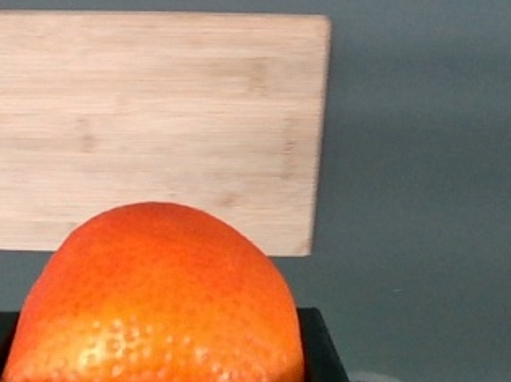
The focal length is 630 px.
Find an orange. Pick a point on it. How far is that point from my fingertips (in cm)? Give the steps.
Where the fingertips would meet: at (158, 363), depth ≈ 16.4 cm
Orange: at (152, 355), depth ≈ 10.8 cm
Forward = object depth − fingertip depth = 10.8 − 16.4 = -5.6 cm
Right of the fingertips ≈ 0.2 cm
Down from the fingertips ≈ -2.3 cm
Distance = √(forward² + right² + down²) = √((-5.6)² + 0.2² + (-2.3)²) = 6.1 cm
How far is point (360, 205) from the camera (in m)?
0.616
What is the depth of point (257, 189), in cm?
59.9
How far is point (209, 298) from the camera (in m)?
0.116
